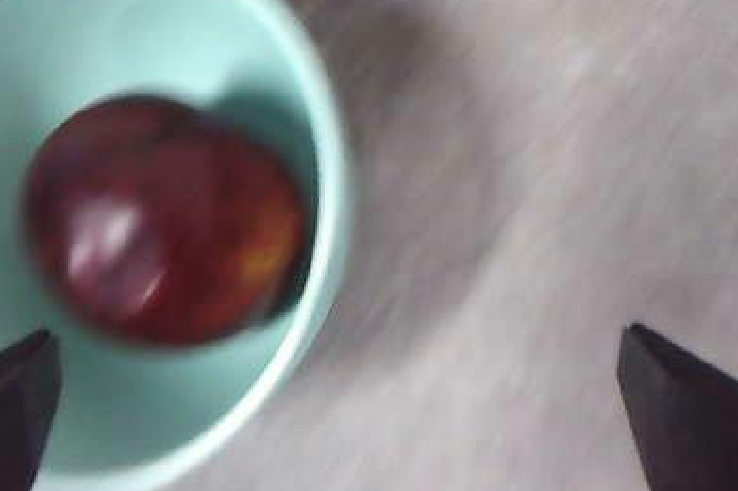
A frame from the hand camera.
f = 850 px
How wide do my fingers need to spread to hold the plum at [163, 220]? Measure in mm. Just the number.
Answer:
64
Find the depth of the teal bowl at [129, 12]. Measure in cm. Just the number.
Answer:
21.7
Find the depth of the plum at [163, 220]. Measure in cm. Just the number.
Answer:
18.1
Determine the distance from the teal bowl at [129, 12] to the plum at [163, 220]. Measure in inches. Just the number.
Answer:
2.5
